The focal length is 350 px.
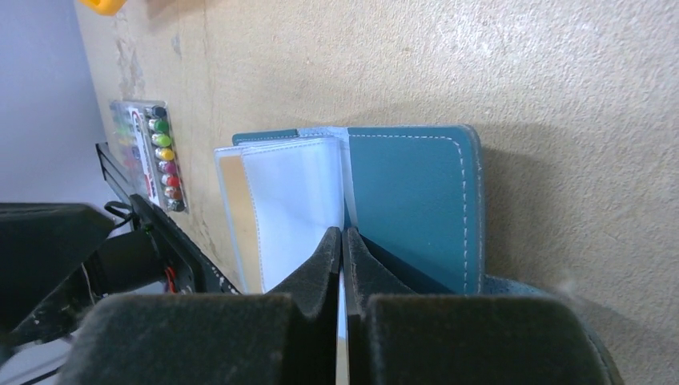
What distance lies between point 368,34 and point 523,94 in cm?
5.8

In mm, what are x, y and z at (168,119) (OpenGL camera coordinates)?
(-151, 67, -294)

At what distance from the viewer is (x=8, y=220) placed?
115 mm

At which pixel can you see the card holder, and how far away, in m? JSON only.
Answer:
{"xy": [408, 200], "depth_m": 0.105}

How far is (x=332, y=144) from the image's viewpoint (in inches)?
5.29

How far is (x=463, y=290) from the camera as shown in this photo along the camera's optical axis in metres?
0.096

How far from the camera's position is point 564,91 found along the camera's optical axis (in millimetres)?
84

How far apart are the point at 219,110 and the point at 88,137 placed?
0.462m

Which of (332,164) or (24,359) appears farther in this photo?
(24,359)

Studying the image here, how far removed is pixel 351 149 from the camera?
0.406 feet

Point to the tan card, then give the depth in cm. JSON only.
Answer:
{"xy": [243, 212], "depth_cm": 17.3}

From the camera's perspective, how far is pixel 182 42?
9.21 inches

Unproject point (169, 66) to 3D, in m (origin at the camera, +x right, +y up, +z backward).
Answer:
(-0.134, 0.100, -0.263)

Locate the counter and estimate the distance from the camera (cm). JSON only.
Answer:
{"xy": [560, 80], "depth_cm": 8.4}

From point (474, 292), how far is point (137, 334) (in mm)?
83

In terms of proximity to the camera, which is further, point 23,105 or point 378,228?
point 23,105

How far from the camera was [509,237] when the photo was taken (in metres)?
0.104

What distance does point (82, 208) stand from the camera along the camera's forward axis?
0.128 meters

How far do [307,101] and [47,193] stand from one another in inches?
23.18

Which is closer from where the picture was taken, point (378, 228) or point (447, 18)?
point (447, 18)
